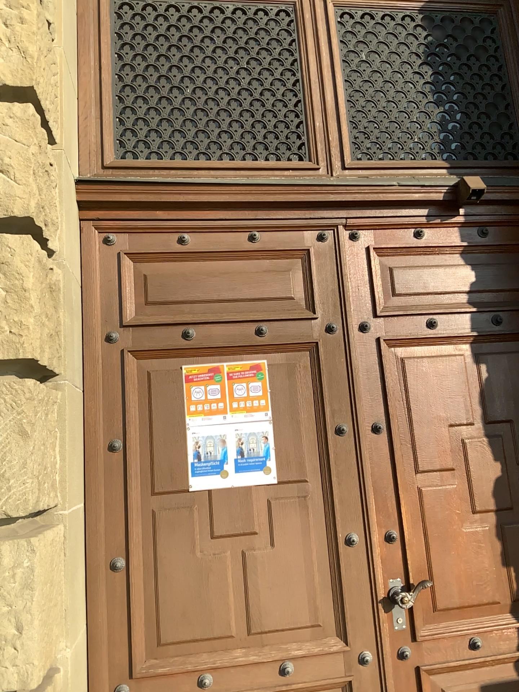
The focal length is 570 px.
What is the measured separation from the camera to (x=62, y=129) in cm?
250

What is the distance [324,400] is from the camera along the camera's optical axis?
287 centimetres

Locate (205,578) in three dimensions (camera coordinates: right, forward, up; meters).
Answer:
(-0.24, 2.64, -1.10)

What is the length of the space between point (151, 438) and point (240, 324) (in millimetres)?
703

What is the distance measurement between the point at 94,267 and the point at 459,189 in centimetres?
197

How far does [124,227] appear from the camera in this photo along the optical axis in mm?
2873

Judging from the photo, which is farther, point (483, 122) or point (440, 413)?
point (483, 122)

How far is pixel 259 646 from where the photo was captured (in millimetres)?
2607

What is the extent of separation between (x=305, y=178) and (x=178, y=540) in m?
1.92

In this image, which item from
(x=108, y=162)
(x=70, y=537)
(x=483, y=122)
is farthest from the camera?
(x=483, y=122)

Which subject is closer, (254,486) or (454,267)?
(254,486)

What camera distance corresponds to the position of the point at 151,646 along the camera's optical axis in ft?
8.34

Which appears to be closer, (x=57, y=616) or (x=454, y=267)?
(x=57, y=616)

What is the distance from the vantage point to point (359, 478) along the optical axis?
2814mm

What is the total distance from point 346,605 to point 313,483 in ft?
1.87

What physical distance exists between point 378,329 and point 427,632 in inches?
58.0

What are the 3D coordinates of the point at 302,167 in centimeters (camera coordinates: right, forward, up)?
(24, 307, 91)

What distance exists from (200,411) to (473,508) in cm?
145

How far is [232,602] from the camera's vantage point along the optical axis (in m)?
2.63

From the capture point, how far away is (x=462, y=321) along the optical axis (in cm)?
308

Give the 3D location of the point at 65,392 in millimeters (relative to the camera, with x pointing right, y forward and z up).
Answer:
(-780, 2316, -215)

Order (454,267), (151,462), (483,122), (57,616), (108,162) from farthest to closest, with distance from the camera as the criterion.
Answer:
(483,122) → (454,267) → (108,162) → (151,462) → (57,616)

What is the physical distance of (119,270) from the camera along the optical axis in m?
2.85
